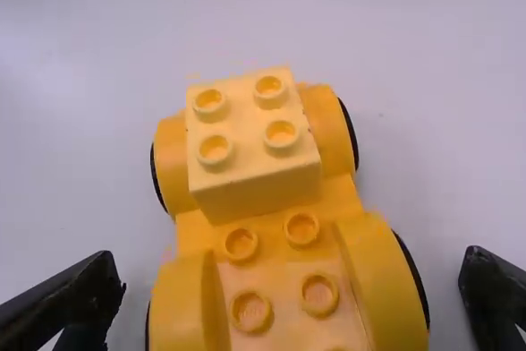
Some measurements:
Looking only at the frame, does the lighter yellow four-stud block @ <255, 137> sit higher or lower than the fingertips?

Higher

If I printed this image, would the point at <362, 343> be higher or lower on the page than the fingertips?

Lower

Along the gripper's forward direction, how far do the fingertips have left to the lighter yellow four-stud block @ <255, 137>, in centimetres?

0.9 cm

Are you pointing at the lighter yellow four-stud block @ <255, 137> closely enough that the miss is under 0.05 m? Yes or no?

Yes

